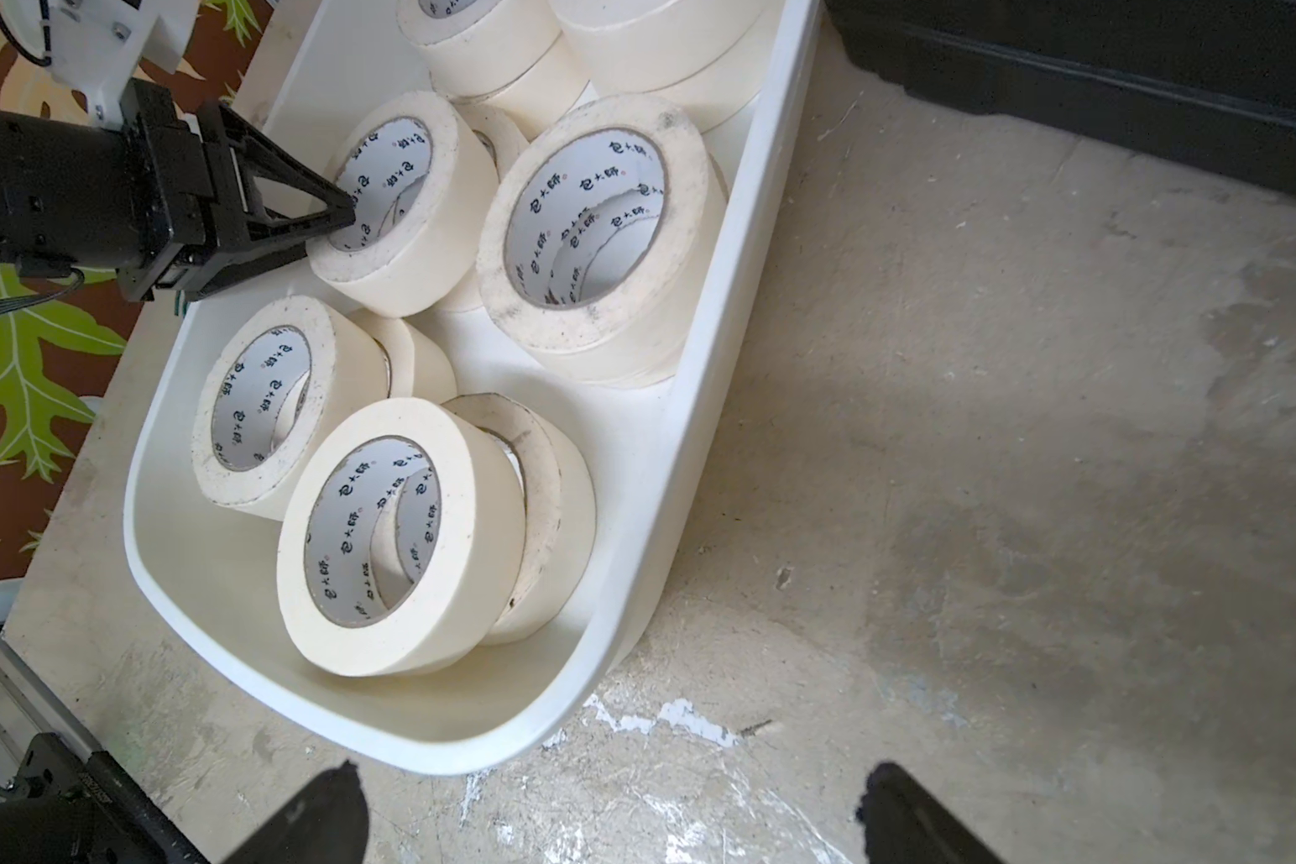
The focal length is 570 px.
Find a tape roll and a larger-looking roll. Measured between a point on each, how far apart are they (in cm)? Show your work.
Tape roll: at (599, 234), depth ≈ 32.4 cm
Larger-looking roll: at (644, 28), depth ≈ 26.5 cm
Gap across the image ≈ 7.0 cm
Depth gap = 32.4 − 26.5 = 5.9 cm
Straight-line distance = √(gap across the image² + depth gap²) = √(7.0² + 5.9²) = 9.2 cm
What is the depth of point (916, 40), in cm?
23.6
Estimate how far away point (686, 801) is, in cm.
23.6
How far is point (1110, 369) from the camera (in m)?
0.211
